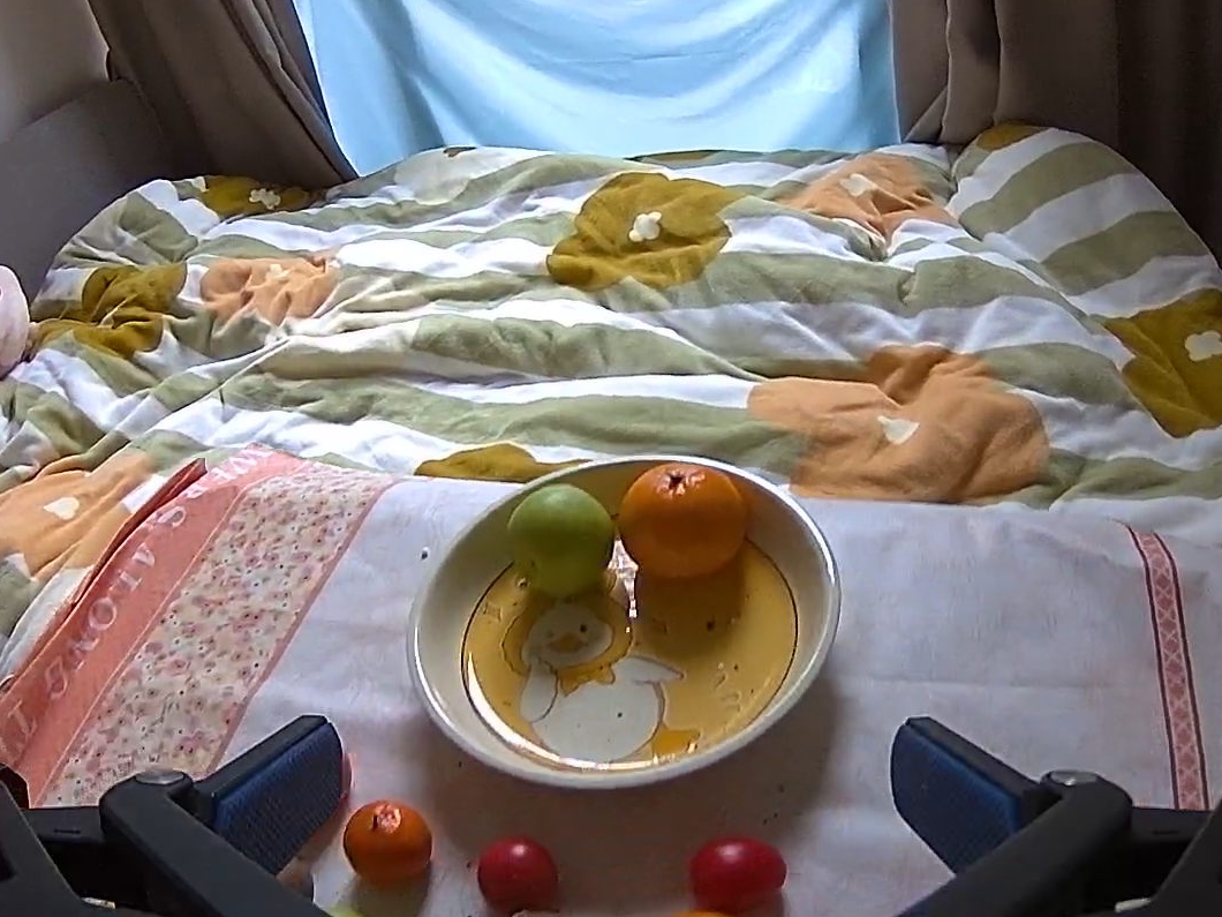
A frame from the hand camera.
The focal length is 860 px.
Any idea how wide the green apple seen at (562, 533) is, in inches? That'd be about 2.1 inches.
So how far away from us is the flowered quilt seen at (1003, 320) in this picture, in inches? Depth: 31.7 inches.
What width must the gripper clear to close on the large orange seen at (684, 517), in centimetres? About 6.2 centimetres.
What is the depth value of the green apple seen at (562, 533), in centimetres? The green apple seen at (562, 533) sits about 41.3 centimetres away.
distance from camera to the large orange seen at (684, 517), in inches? Roughly 15.9 inches from the viewpoint.
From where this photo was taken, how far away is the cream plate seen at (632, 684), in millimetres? 389 millimetres, roughly.
